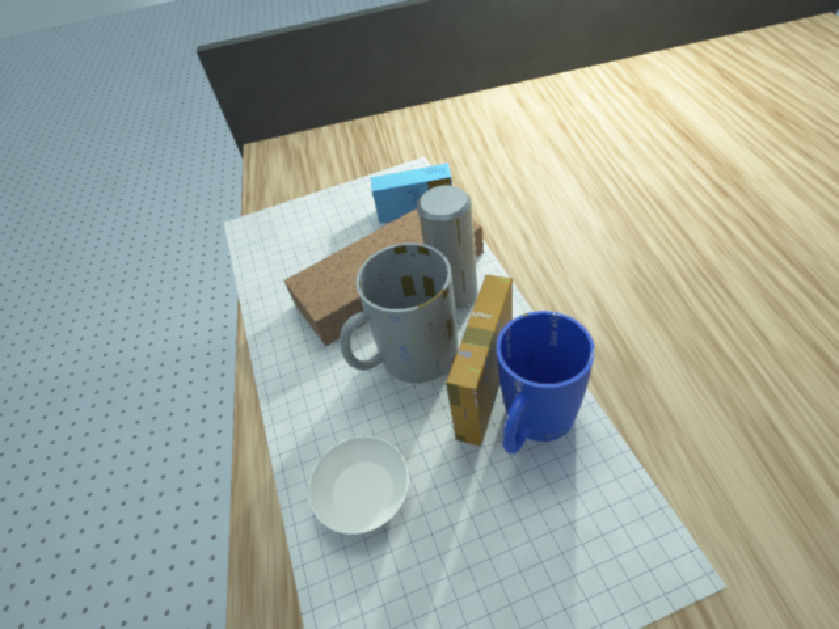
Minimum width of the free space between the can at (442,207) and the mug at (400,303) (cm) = 1.8
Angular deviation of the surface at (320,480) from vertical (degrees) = 40
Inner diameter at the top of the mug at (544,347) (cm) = 7.1
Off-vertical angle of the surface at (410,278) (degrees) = 1
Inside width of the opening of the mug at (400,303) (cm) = 8.2
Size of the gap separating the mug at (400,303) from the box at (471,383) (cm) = 2.4
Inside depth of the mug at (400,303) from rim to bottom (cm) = 10.7
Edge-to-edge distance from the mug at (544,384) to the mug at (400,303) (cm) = 6.0
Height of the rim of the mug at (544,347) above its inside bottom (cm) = 9.8
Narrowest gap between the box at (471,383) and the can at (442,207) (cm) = 4.9
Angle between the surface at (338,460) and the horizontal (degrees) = 47
